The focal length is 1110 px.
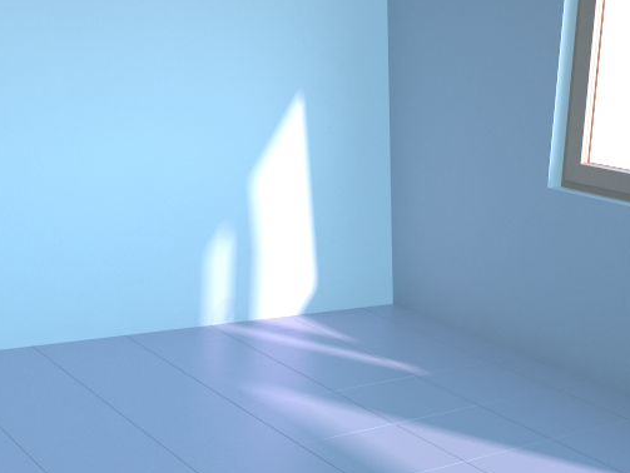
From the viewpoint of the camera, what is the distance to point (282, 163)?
16.0 ft

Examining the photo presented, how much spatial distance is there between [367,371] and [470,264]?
81cm

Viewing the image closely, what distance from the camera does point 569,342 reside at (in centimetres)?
440

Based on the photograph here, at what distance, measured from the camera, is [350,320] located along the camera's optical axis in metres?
4.97

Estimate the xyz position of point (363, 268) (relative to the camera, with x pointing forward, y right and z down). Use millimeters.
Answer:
(5181, 227, 148)

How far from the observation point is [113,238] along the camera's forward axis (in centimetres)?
447

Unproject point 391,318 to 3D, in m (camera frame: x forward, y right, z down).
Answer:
(5.04, 0.35, 0.37)

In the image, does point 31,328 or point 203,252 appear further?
point 203,252

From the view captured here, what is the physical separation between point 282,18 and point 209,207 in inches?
35.3

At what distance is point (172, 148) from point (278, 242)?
0.67 meters

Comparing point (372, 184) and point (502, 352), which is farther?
point (372, 184)

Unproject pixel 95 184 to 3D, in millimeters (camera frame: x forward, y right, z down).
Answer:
(4387, -867, -206)

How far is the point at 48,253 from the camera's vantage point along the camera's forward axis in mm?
4337

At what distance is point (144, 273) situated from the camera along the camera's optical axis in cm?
458

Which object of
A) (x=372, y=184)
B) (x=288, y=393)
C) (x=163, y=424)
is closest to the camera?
(x=163, y=424)

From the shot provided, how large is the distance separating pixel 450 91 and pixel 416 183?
474 millimetres

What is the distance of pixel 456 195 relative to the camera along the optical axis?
4.87 m

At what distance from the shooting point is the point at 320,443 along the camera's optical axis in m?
3.58

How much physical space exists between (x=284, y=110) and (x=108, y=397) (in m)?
1.60

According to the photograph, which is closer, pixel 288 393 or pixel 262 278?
pixel 288 393

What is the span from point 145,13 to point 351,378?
5.50 ft

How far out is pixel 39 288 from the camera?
435 cm

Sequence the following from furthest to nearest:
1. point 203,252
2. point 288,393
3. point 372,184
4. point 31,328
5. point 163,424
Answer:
point 372,184 → point 203,252 → point 31,328 → point 288,393 → point 163,424
